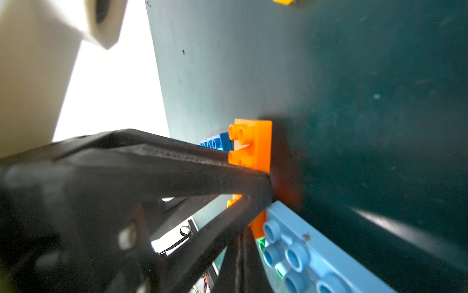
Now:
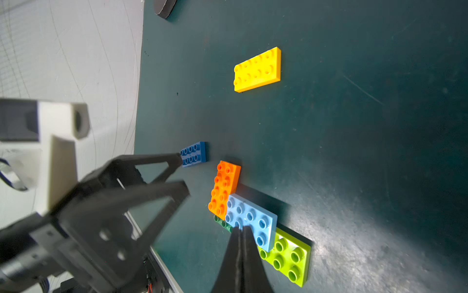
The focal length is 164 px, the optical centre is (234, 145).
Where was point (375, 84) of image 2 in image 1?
out of view
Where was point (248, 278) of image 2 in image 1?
on the gripper
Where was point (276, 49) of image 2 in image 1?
out of view
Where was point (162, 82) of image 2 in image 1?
[168, 39]
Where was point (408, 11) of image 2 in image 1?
out of view
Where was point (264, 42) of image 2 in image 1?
out of view
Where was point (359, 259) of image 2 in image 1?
out of view
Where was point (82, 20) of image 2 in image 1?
out of view
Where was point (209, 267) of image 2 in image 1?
out of view
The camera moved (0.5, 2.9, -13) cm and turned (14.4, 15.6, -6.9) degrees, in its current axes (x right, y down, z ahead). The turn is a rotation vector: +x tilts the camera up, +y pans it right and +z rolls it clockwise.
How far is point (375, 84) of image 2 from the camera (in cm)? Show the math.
In image 1: out of view, so can't triangulate
Depth by eye ≈ 12.7 cm
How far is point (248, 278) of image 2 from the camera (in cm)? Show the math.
In image 1: it moves with the camera, so can't triangulate
Depth by eye ≈ 6.2 cm
